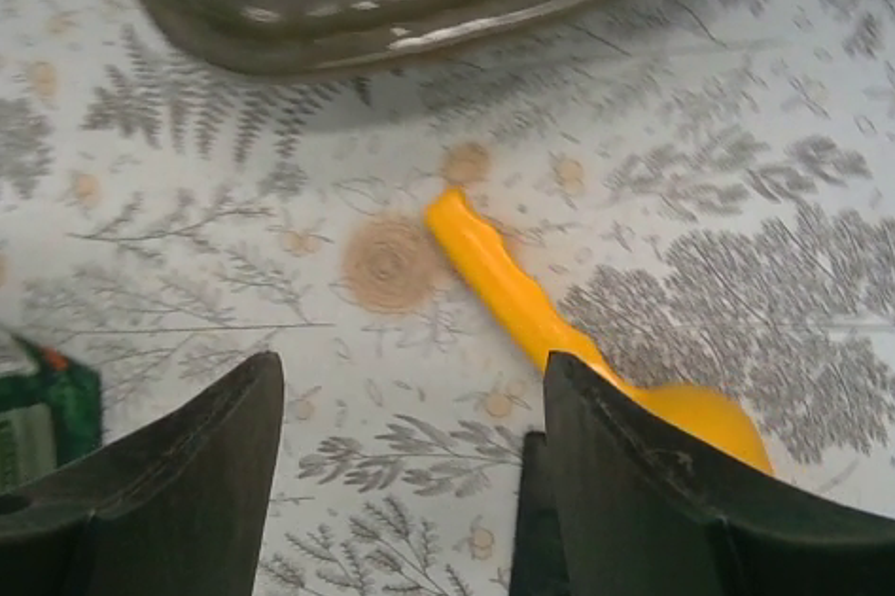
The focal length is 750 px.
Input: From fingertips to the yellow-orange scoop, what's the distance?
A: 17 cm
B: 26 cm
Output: A
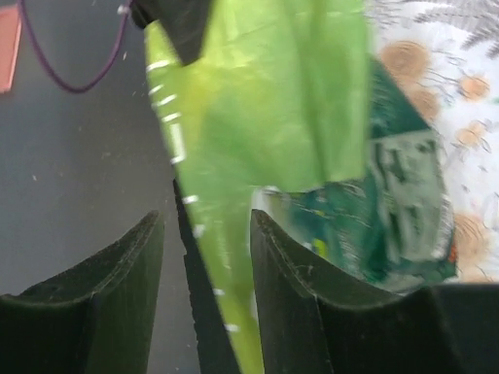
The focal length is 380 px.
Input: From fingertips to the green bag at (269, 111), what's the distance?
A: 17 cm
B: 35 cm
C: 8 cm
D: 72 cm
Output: C
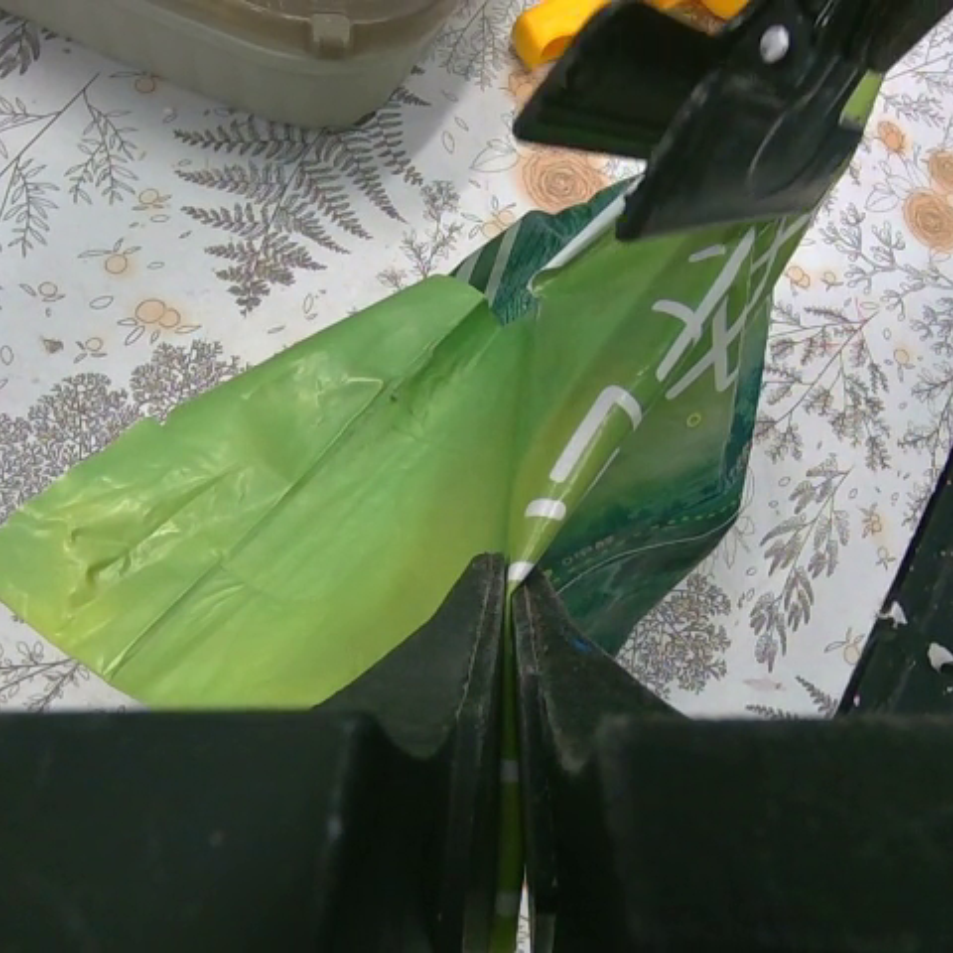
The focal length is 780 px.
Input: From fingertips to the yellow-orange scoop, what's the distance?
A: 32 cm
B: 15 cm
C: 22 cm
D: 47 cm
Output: A
